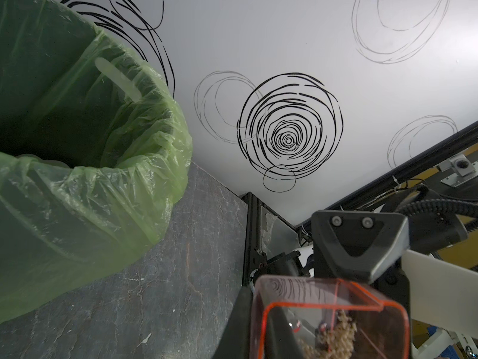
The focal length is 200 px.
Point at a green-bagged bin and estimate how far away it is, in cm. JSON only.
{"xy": [69, 100], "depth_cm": 25.5}
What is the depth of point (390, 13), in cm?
43.9
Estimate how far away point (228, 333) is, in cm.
6.4
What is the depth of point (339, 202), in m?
0.772
